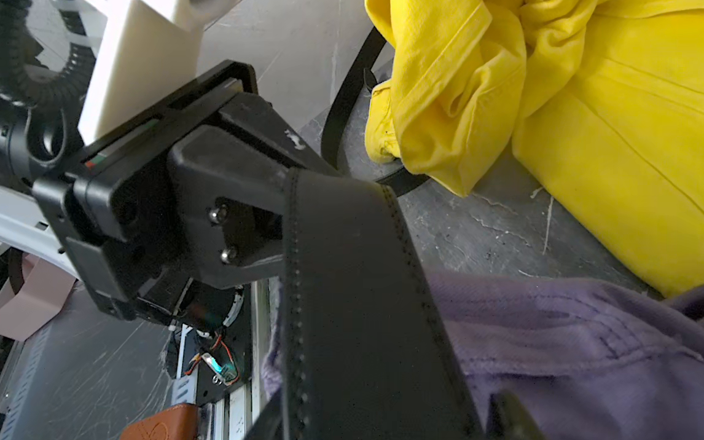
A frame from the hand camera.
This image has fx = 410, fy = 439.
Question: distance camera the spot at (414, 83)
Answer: approximately 13.0 in

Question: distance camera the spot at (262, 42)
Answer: approximately 25.5 in

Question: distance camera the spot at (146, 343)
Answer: approximately 23.8 in

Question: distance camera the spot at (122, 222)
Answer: approximately 5.5 in

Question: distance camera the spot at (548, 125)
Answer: approximately 14.3 in

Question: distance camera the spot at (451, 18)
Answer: approximately 12.9 in

